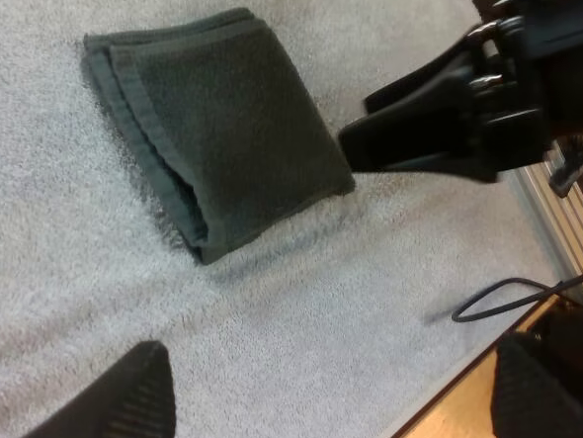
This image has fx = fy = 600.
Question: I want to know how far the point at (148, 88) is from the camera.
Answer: 0.385 m

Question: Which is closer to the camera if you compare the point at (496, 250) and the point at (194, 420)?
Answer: the point at (194, 420)

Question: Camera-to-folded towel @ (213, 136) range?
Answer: 0.399 m

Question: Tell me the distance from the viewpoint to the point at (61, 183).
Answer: 0.349 m

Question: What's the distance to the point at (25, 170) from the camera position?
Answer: 0.341 m

